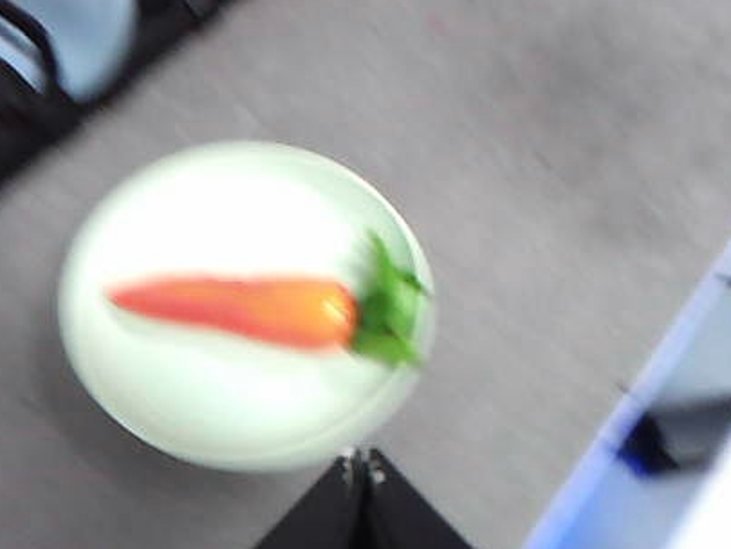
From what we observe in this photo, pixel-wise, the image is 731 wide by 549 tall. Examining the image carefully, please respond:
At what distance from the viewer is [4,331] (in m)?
0.48

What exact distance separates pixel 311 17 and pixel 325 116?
94mm

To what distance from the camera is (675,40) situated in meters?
0.61

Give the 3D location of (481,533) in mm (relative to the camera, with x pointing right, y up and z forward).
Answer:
(60, -135, 420)

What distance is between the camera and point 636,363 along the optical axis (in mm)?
471

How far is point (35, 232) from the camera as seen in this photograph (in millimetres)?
513

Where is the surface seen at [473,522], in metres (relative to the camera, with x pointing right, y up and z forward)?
(0.057, -0.130, 0.423)

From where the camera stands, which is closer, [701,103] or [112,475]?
[112,475]

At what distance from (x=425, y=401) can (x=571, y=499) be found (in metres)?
0.09

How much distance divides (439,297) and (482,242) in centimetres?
4.8

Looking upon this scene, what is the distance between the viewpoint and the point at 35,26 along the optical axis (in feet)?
1.62

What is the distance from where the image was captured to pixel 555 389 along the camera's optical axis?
1.516ft

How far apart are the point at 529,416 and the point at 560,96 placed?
0.790 feet

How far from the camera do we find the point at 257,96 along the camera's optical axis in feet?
1.87

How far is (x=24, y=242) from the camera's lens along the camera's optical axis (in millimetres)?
509

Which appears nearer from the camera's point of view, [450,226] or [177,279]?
[177,279]

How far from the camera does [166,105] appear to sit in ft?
1.86

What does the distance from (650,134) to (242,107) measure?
0.910ft

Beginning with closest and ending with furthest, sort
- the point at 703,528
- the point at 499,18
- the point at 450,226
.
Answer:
1. the point at 703,528
2. the point at 450,226
3. the point at 499,18

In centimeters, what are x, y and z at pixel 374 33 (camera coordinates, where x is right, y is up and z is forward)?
(0.7, 17.4, 60.3)

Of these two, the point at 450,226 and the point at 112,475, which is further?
the point at 450,226

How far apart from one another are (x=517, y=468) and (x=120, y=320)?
240mm

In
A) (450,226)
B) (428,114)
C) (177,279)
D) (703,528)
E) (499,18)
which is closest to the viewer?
(703,528)
